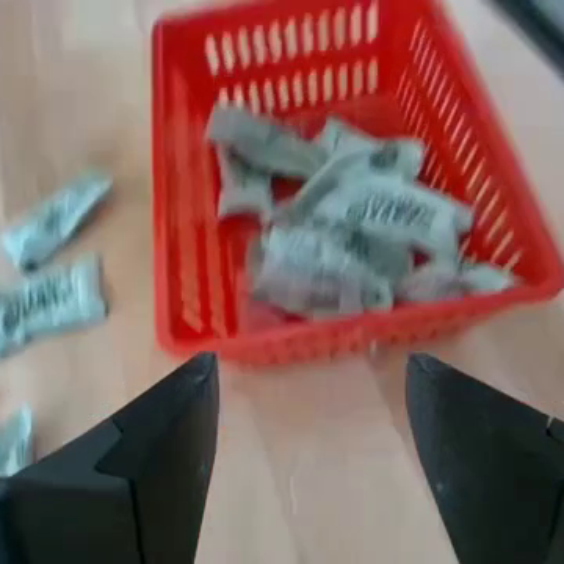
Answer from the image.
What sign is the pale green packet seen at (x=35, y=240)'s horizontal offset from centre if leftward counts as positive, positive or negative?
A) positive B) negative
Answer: A)
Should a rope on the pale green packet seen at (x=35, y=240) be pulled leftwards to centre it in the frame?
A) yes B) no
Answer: B)
